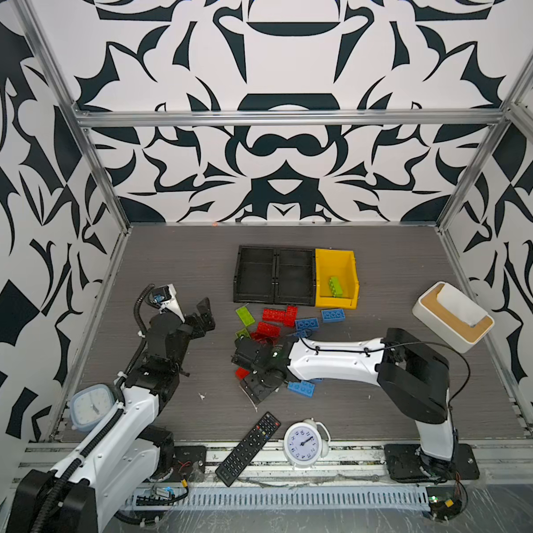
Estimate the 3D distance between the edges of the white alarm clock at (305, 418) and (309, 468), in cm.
9.9
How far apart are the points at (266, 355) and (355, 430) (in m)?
0.325
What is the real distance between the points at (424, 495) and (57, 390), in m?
0.935
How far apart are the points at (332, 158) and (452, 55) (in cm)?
39.9
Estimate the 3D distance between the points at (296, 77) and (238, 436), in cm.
91.4
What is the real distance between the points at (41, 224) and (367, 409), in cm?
93.2
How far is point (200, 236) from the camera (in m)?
1.248
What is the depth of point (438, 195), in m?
1.193
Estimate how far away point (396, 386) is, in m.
0.467
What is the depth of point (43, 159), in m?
0.860
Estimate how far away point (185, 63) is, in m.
0.859
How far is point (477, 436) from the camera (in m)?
0.806
